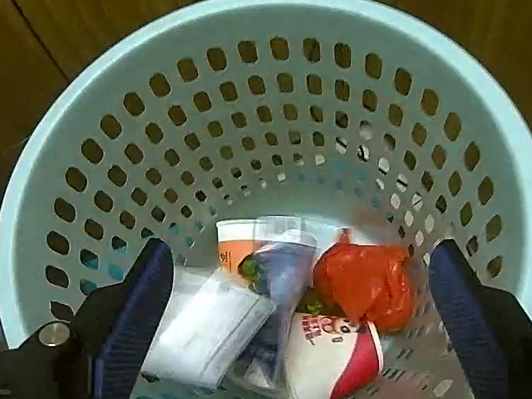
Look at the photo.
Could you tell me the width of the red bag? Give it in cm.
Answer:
8.7 centimetres.
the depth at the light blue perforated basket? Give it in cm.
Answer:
29.3 centimetres.
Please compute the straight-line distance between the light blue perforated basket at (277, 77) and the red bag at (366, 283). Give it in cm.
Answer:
16.9 centimetres.
